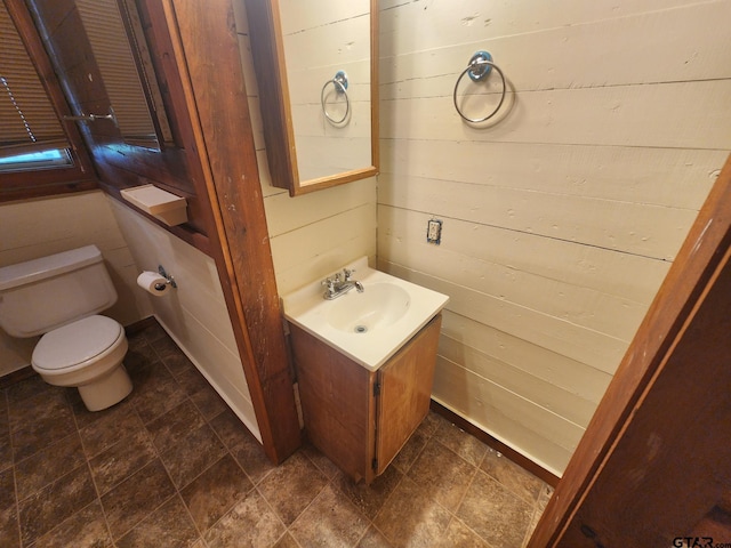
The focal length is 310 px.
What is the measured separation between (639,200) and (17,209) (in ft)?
9.13

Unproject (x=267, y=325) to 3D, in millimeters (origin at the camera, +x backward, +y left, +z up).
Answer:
(-1120, 358, -191)

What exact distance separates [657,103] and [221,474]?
2004 mm

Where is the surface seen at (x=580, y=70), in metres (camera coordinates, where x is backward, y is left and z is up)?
(-0.79, -0.55, 0.52)

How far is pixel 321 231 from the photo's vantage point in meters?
1.20

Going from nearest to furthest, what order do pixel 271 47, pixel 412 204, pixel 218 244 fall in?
1. pixel 271 47
2. pixel 218 244
3. pixel 412 204

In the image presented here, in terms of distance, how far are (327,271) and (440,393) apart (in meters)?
0.89

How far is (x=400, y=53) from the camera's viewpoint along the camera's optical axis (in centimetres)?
107

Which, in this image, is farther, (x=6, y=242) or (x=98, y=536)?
(x=6, y=242)

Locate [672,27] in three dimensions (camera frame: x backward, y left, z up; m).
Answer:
(-0.66, -0.67, 0.54)

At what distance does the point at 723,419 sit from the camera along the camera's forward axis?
1.03ft

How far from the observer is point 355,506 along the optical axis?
4.20ft

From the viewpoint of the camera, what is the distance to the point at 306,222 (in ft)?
3.71

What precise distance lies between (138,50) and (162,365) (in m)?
1.82

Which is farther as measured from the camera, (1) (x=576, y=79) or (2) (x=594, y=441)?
(1) (x=576, y=79)

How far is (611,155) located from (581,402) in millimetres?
846

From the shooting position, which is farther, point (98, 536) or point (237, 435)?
point (237, 435)

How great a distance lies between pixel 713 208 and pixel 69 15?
1997 mm

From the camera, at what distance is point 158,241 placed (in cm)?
147

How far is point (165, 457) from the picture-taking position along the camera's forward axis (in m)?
1.46

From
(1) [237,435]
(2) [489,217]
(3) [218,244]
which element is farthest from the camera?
(1) [237,435]

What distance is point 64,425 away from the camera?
1.63m

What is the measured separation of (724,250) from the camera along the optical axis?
0.95 feet
